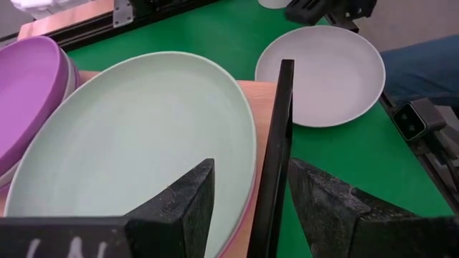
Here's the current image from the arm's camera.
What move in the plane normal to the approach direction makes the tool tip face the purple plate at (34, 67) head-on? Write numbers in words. Left: two hundred fifty-two millimetres, up: thirty-two millimetres.
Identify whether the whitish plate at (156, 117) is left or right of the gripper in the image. Left.
